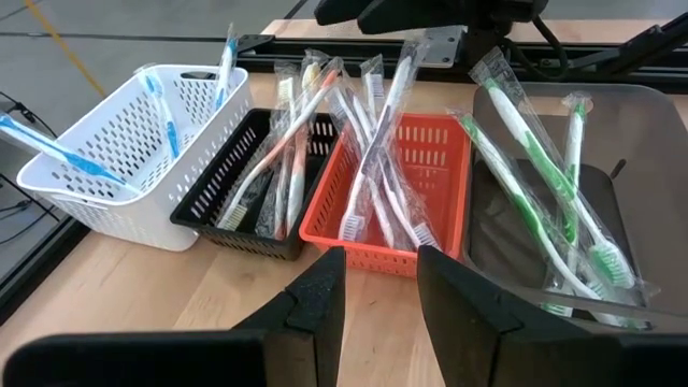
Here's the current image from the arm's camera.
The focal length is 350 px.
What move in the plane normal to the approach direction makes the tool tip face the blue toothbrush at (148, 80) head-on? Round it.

left: 0.23m, up: 0.05m

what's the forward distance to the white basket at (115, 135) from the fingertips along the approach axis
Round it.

approx. 0.28m

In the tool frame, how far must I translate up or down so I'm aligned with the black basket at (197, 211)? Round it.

down: 0.06m

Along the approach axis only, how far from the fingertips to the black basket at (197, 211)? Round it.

approx. 0.19m

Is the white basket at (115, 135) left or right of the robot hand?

left

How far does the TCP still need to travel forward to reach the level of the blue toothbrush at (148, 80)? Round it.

approx. 0.31m

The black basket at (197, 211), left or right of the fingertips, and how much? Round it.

left: 0.14m

